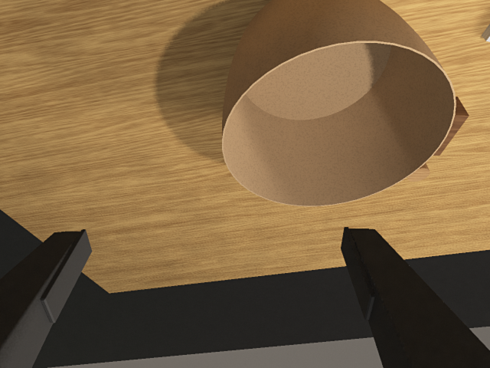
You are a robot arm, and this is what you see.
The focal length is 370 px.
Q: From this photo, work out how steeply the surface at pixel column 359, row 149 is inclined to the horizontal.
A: 83 deg
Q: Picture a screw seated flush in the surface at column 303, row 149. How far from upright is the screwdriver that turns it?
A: 80 deg
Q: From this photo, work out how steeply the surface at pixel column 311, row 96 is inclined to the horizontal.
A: 0 deg
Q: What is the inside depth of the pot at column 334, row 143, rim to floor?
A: 12.8cm
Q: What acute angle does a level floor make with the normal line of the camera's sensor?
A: 37 deg
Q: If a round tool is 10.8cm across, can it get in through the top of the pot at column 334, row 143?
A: yes
